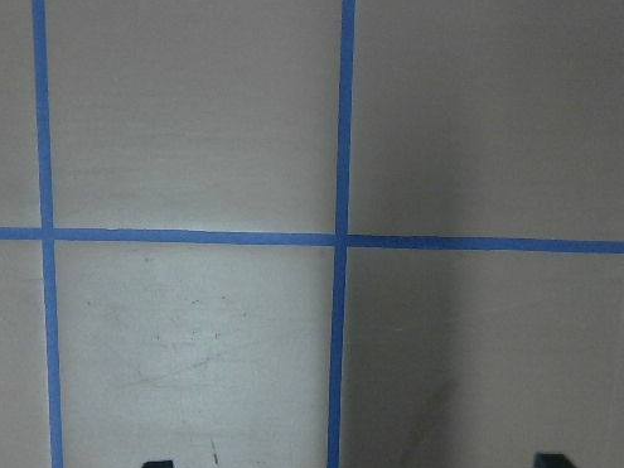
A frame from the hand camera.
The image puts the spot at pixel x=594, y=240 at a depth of 482 mm.
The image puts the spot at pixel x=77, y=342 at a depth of 492 mm.
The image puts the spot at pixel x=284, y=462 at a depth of 504 mm.
